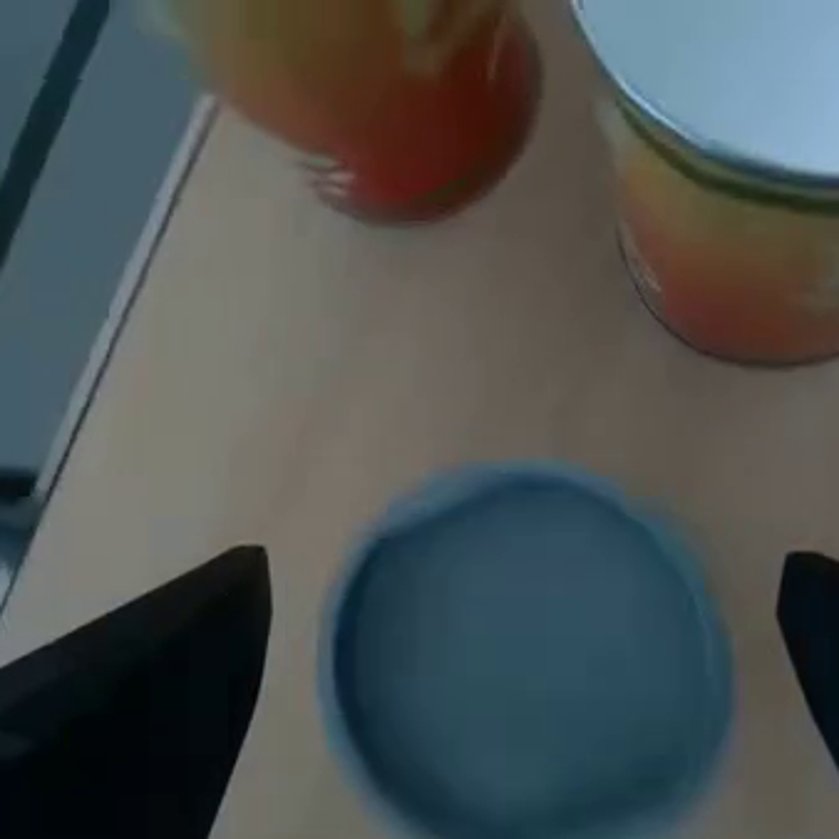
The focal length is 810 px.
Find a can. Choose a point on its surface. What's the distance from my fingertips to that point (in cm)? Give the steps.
Where the fingertips would meet: pixel (547, 595), depth ≈ 11.0 cm
Can: pixel (529, 651), depth ≈ 13.1 cm
Forward = object depth − fingertip depth = 13.1 − 11.0 = 2.1 cm
Right of the fingertips ≈ -0.1 cm
Down from the fingertips ≈ 1.3 cm
Total distance = √(forward² + right² + down²) = √(2.1² + (-0.1)² + 1.3²) = 2.5 cm
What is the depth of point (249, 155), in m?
0.21
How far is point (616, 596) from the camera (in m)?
0.13
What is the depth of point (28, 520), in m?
0.23
